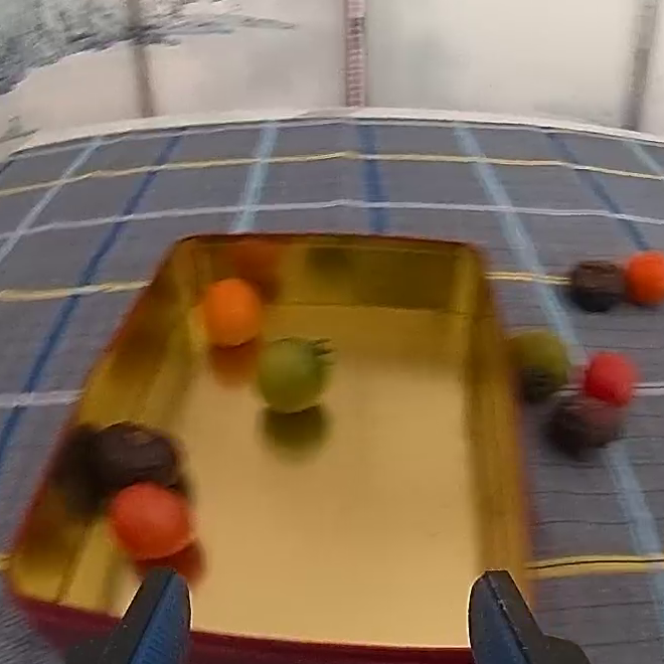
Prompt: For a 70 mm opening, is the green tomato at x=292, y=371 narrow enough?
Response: yep

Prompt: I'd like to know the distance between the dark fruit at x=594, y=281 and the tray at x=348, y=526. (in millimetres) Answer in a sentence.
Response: The distance from the dark fruit at x=594, y=281 to the tray at x=348, y=526 is 228 mm.

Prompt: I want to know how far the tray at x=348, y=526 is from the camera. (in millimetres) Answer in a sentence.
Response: The camera is separated from the tray at x=348, y=526 by 258 mm.

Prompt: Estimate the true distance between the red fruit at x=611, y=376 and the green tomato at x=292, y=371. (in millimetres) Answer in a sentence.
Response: The red fruit at x=611, y=376 and the green tomato at x=292, y=371 sit about 158 mm from each other.

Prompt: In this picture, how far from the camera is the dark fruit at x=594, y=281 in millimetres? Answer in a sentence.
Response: The dark fruit at x=594, y=281 has a depth from the camera of 355 mm.

